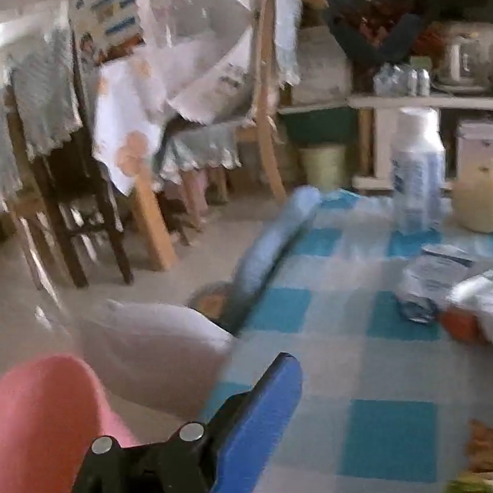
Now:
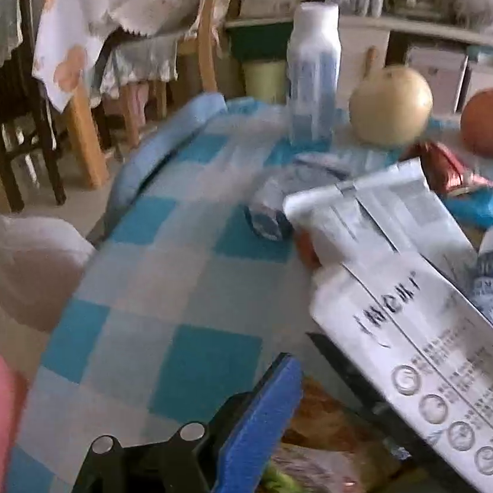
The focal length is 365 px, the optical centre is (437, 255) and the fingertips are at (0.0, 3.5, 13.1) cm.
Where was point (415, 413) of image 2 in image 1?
out of view
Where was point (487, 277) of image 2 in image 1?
out of view
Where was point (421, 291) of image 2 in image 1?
out of view
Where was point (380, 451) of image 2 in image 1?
out of view
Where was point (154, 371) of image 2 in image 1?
[339, 441]
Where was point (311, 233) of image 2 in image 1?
[481, 316]
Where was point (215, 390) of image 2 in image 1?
[403, 449]
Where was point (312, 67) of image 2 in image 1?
[421, 167]
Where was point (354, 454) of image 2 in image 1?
out of view
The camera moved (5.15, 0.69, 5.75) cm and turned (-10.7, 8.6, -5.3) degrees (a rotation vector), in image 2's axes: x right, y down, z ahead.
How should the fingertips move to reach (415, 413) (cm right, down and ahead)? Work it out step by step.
Match in image 1: out of view, so can't triangulate
Estimated depth ≈ 11.4 cm
Right of the camera ≈ -0.7 cm
Down from the camera ≈ 5.3 cm
Offset = (right, down, depth) - fingertips = (-0.7, 5.3, 11.4) - (0.0, 3.5, 13.1) = (-0.7, 1.8, -1.7) cm
Is that point where the fingertips would close? maybe
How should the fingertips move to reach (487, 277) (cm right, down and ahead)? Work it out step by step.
Match in image 1: out of view, so can't triangulate
Estimated depth ≈ 18.1 cm
Right of the camera = (x - centre x) × depth / focal length = (487 - 437) × 18.1 / 365 = 2.5 cm
Down from the camera = (y - centre y) × depth / focal length = (277 - 255) × 18.1 / 365 = 1.1 cm
Offset = (right, down, depth) - fingertips = (2.5, 1.1, 18.1) - (0.0, 3.5, 13.1) = (2.5, -2.4, 5.0) cm
Is that point where the fingertips would close? no
